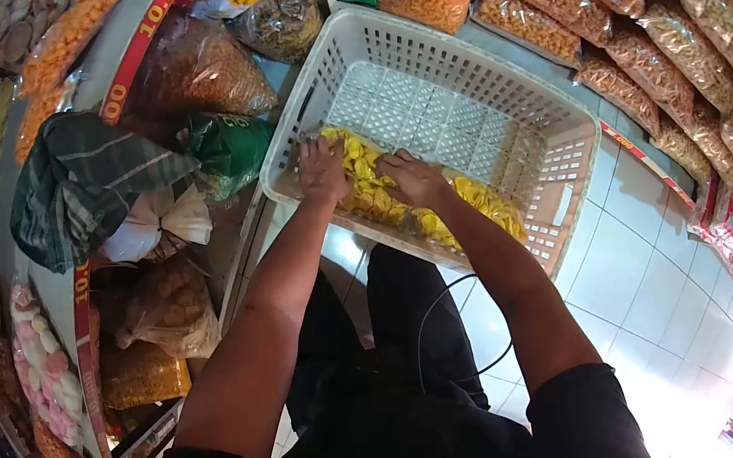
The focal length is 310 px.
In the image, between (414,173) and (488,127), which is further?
(488,127)

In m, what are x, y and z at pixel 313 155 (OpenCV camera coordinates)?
(-0.098, -0.137, 0.561)

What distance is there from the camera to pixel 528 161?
723 mm

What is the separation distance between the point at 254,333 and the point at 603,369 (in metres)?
0.350

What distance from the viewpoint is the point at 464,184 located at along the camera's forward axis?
2.081ft

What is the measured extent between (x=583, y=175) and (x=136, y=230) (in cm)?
81.2

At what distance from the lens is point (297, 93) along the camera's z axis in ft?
1.746

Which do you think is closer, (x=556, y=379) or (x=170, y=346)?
(x=556, y=379)

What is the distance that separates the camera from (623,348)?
0.763 meters

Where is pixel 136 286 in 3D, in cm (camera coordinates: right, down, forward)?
(-48.0, 11.4, 51.1)

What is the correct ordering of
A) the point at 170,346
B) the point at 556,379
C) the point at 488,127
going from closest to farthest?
the point at 556,379, the point at 170,346, the point at 488,127

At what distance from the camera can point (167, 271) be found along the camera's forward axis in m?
0.574

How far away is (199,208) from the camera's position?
445mm

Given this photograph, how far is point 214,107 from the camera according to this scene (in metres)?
0.498

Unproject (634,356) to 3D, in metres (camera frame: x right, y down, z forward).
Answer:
(0.985, 0.459, 0.750)

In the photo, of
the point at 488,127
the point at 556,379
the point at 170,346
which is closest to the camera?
the point at 556,379

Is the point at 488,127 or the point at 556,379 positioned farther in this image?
the point at 488,127

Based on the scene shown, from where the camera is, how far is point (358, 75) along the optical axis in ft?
2.408

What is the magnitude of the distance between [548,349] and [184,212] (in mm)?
519

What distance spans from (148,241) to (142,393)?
42.3 cm

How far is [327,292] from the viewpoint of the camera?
0.759 meters

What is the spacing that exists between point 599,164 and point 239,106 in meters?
0.969

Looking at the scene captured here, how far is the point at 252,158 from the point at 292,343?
1.097 ft
